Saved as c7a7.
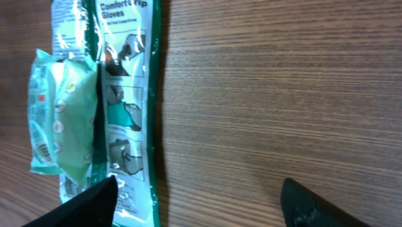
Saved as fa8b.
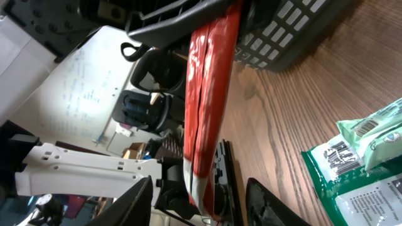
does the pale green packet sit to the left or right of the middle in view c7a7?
left
